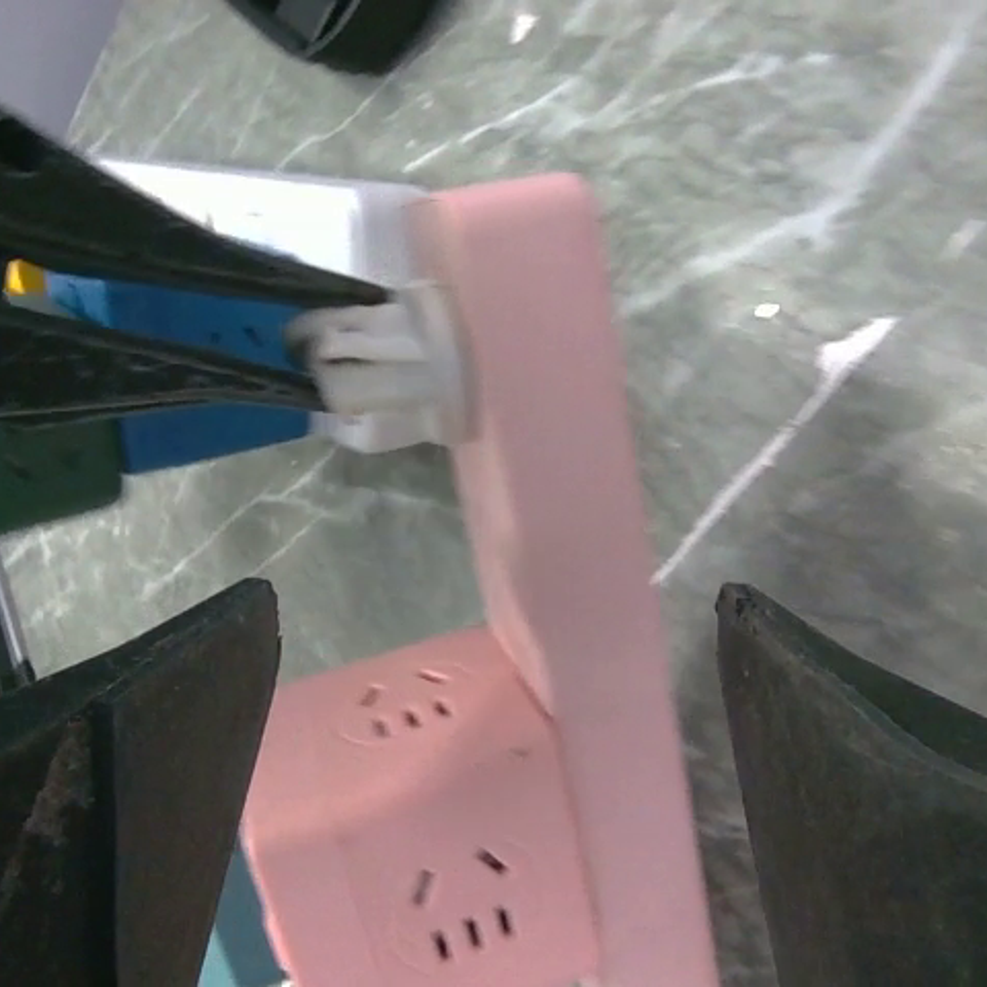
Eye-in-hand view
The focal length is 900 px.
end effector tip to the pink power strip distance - 5.2 centimeters
